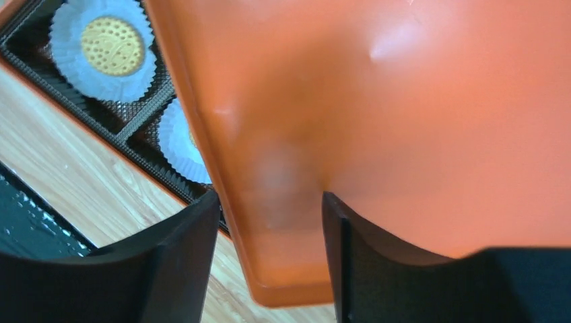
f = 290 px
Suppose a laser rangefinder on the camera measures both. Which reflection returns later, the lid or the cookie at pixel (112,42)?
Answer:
the cookie
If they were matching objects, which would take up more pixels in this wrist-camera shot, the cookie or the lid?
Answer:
the lid
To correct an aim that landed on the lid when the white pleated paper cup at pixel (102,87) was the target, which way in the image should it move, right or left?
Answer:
left
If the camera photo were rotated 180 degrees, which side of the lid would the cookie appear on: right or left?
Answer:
right
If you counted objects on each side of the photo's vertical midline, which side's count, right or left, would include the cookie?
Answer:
left
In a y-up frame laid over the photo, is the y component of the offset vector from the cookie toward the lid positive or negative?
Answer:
negative
